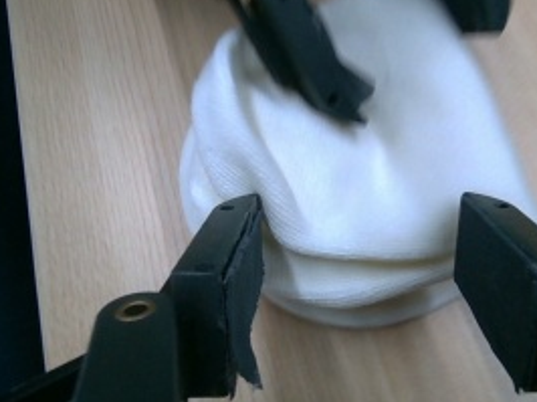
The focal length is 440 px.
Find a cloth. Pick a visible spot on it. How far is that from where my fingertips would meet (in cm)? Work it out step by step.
Where the fingertips would meet: pixel (359, 221), depth ≈ 11.2 cm
Cloth: pixel (358, 184), depth ≈ 9.6 cm
Forward = object depth - fingertip depth = 9.6 - 11.2 = -1.6 cm
Right of the fingertips ≈ -0.1 cm
Down from the fingertips ≈ -0.9 cm
Straight-line distance = sqrt(forward^2 + right^2 + down^2) = sqrt((-1.6)^2 + (-0.1)^2 + (-0.9)^2) = 1.8 cm
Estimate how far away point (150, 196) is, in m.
0.134
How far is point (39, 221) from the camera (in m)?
0.129
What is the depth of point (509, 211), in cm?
8.1
